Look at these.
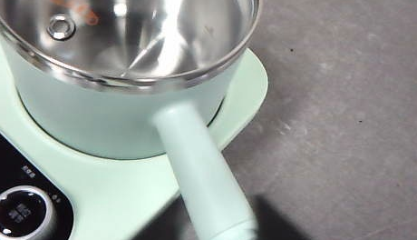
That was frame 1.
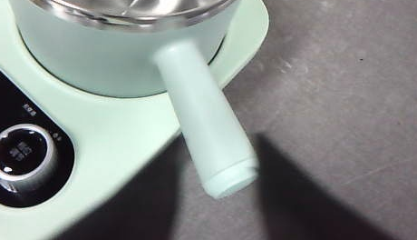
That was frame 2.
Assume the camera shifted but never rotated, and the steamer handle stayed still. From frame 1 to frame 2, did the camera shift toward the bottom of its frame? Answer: yes
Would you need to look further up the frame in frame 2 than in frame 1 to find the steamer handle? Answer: yes
